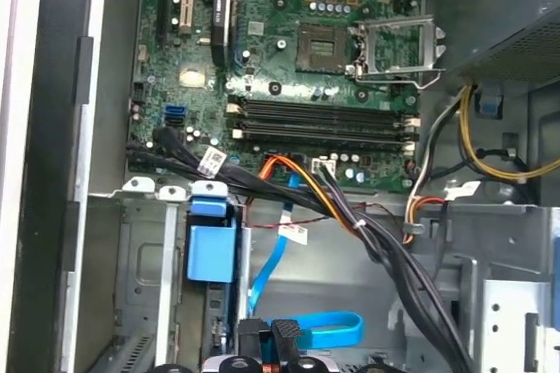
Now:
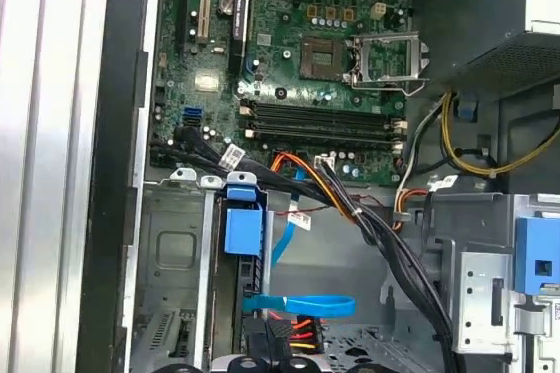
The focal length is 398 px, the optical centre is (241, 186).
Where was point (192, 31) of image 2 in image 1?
[174, 20]
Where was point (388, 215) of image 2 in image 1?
[398, 225]
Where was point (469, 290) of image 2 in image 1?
[494, 327]
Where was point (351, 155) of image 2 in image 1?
[355, 158]
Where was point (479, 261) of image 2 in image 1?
[507, 291]
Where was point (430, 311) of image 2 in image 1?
[446, 347]
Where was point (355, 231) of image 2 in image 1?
[359, 245]
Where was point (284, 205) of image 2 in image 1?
[277, 215]
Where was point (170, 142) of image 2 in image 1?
[149, 144]
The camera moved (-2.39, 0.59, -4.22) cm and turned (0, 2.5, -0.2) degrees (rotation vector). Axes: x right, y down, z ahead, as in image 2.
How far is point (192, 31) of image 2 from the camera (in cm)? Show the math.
Match in image 1: (174, 20)
Lens distortion: small
Corrected for the turn = (174, 20) rotated by (0, -2.5, 0.2) degrees = (157, 18)
Parallax in x = 157 − 192 = -35 px
Pixels from centre = 157 − 241 = -84 px
Depth = (focal length × move right − pixels from centre × move ahead) / parallax = (398 × (-2.39) − (-84) × (-4.22)) / (-35) = (-951.22 − 354.48) / (-35) = -1305.7 / (-35) = 37.3 cm
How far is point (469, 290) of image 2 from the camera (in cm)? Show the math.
Match in image 1: (494, 327)
Lens distortion: small
Corrected for the turn = (494, 327) rotated by (0, -2.5, 0.2) degrees = (470, 324)
Parallax in y = 324 − 290 = 34 px
Pixels from centre = 324 − 186 = 138 px
Depth = (focal length × move down − pixels from centre × move ahead) / parallax = (398 × 0.59 − 138 × (-4.22)) / 34 = (234.82 − (-582.36)) / 34 = 817.18 / 34 = 24.0 cm
